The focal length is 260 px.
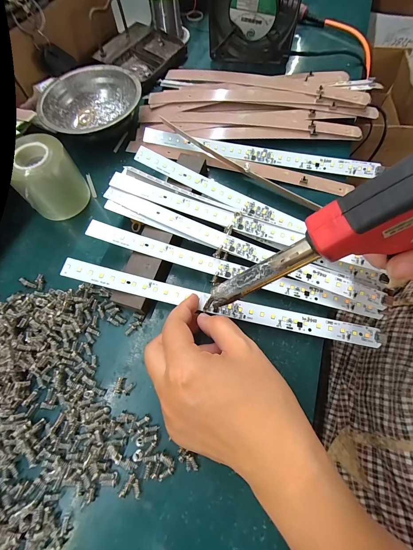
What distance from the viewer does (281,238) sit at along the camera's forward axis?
253 millimetres

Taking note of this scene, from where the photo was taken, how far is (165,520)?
0.19 metres

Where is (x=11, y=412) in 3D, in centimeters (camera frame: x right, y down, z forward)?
(-16.0, 11.3, 21.3)

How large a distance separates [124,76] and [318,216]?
34.7 centimetres

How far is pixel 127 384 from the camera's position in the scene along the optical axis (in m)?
0.22

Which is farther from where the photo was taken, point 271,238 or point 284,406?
point 271,238

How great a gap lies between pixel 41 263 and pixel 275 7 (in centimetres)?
43.2

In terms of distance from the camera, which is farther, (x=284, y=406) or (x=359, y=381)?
(x=359, y=381)

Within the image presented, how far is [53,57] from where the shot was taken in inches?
13.38

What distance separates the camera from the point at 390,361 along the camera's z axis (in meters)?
0.26

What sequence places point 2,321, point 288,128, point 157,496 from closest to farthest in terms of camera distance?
point 157,496
point 2,321
point 288,128

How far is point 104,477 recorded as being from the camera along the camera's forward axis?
19.5 cm

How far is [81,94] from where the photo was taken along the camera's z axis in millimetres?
362

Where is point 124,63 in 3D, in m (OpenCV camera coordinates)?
(-0.126, -0.325, 0.399)

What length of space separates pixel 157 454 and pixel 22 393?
0.12 meters

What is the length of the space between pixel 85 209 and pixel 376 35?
1303 millimetres

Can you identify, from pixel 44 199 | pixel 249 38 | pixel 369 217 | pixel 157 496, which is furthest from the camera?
pixel 249 38

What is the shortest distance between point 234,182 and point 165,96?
168 millimetres

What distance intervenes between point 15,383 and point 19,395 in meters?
0.01

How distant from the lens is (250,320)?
234 millimetres

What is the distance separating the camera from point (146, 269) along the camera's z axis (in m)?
0.25

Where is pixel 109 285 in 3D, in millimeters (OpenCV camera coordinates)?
(-88, 9, 235)
